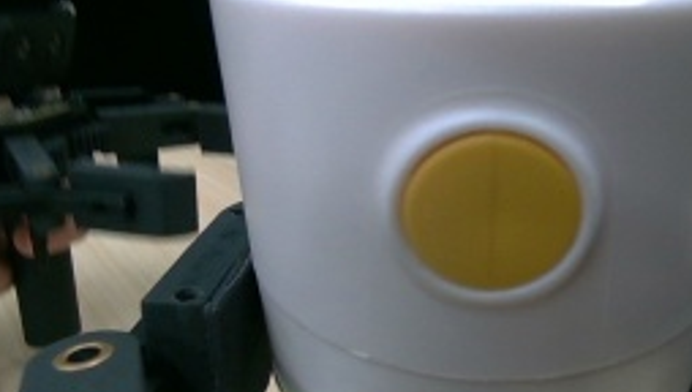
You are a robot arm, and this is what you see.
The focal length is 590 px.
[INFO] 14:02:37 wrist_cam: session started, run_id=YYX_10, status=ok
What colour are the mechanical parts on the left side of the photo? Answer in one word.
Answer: Black
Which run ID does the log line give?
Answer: The run ID in the log line is YYX_10.
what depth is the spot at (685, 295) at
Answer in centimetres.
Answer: 6.0 cm.
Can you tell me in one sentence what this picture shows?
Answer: A white, rounded object with a round yellow piece on its front is seen up close, with dark mechanical parts to its left.
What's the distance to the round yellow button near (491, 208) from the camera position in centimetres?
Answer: 5.0 cm.
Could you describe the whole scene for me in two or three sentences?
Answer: A smooth white object with a round yellow piece set in a raised ring fills much of the view. To the left are several dark mechanical parts, one with a brass-coloured ring around a hole. Behind them is a pale, wood-like surface, and the background at the top left is very dark.
